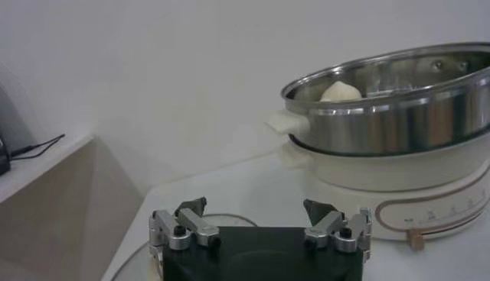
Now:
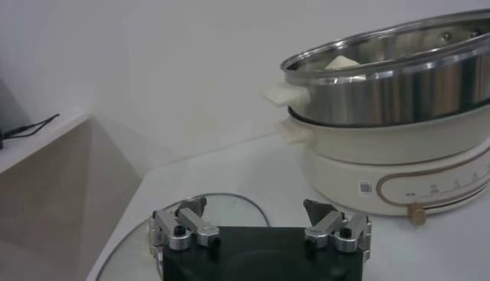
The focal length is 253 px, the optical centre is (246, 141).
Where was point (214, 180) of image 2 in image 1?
[216, 200]
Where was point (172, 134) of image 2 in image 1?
[174, 153]
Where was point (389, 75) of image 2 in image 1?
[385, 109]
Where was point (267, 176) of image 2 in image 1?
[268, 196]
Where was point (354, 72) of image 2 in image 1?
[352, 105]
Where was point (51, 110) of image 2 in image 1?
[56, 131]
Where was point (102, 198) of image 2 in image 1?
[104, 216]
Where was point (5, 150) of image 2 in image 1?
[12, 172]
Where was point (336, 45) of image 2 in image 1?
[333, 70]
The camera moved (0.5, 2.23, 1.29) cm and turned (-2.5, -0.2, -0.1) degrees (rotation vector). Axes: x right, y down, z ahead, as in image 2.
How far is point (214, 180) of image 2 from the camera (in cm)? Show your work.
Same point in image 1: (216, 200)
Lens distortion: small
With the camera's turn undone = (216, 200) rotated by (2.5, 0.2, 0.1) degrees = (217, 188)
Disparity in y = 188 − 180 = 8 px, too small to triangulate
Depth ≈ 57.9 cm
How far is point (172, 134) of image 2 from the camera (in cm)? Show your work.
Same point in image 1: (174, 153)
Lens distortion: small
With the camera's turn undone = (174, 153) rotated by (2.5, 0.2, 0.1) degrees = (175, 142)
Disparity in y = 142 − 134 = 8 px, too small to triangulate
Depth ≈ 71.4 cm
